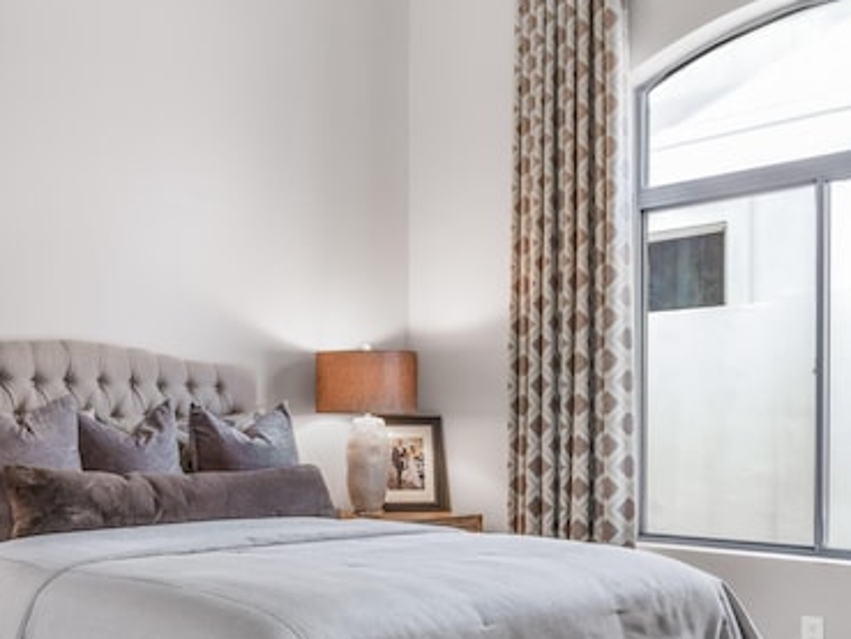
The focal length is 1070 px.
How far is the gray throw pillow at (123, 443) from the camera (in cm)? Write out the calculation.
Edges: (78, 437), (178, 437)
Physical span ~ 32.0 cm
Span in the image = 178 - 78 = 100 px
Distance from the camera = focal length * physical span / span in the image = 1070 * 32.0 / 100 = 342.4 cm
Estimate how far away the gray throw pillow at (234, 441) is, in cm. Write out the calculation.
Edges: (188, 437), (294, 437)
Physical span ~ 36.1 cm
Span in the image = 294 - 188 = 106 px
Distance from the camera = focal length * physical span / span in the image = 1070 * 36.1 / 106 = 364.4 cm
